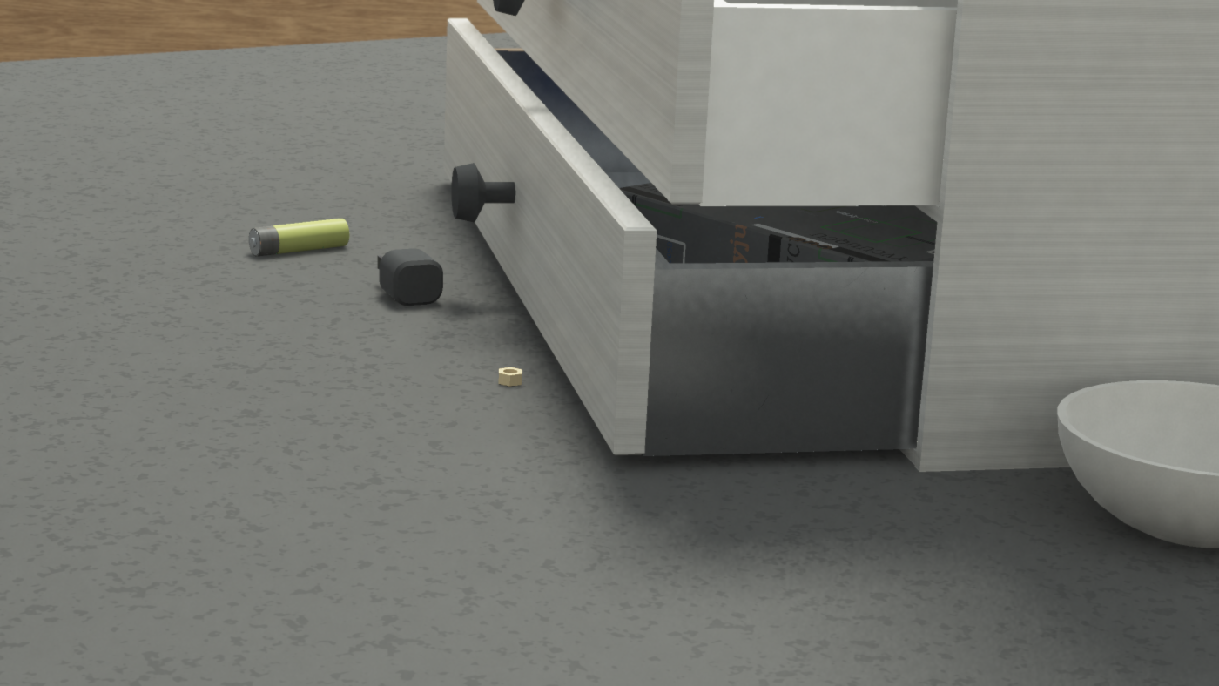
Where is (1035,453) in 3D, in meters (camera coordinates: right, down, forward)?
(0.166, 0.043, 0.868)

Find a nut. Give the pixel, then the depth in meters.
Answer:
(510,376), 0.935 meters

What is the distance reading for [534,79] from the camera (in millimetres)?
1271

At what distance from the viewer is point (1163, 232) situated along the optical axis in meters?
0.851

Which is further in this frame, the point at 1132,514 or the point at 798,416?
the point at 798,416

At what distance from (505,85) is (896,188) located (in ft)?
0.964

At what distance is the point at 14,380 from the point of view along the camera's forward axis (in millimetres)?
914

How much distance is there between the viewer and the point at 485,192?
1.042 metres

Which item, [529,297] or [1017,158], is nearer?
[1017,158]

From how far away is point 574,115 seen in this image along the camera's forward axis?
1.282 meters

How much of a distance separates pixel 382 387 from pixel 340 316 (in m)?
0.105

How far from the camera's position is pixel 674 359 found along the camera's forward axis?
837 mm

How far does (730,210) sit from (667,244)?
1.21 inches

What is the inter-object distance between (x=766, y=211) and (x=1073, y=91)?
0.157 meters

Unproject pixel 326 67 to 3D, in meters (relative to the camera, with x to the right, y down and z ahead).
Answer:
(-0.205, -0.200, 1.623)

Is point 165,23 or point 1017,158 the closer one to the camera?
point 1017,158

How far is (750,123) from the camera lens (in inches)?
32.11

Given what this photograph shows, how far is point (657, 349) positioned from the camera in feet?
2.738
